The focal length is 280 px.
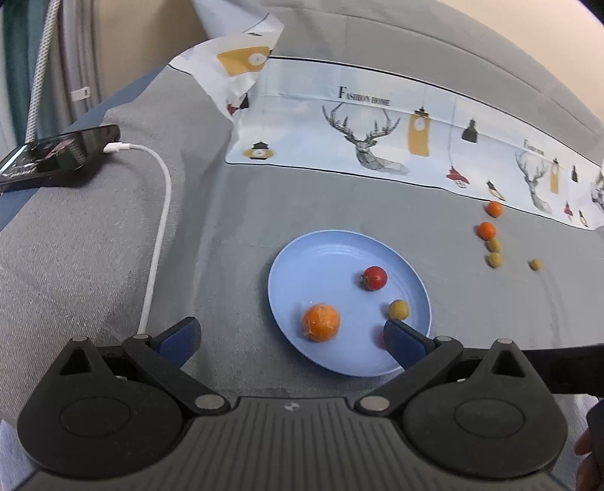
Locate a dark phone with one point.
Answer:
(57, 155)

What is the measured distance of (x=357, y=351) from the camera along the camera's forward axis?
280 millimetres

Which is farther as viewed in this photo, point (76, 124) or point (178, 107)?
point (178, 107)

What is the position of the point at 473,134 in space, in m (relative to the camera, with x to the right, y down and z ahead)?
(0.479, -0.317, 0.595)

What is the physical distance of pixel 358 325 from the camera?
0.993 feet

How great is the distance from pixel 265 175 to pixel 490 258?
17.05 inches

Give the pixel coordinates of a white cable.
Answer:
(161, 227)

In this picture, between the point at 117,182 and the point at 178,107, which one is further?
the point at 178,107

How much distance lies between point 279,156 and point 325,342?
38.0cm

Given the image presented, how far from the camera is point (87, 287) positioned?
0.433ft

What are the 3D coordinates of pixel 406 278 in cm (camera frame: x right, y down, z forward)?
(14.5, 3.6, 34.5)

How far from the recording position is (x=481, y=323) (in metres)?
0.330

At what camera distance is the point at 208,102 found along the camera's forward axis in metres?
0.362

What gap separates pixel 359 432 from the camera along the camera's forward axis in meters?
0.050

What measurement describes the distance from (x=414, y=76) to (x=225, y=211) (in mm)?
538

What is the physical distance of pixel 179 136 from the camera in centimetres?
26.6

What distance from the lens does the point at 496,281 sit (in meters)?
0.390

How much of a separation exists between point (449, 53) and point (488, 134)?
252 millimetres

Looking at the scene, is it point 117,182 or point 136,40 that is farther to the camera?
point 136,40
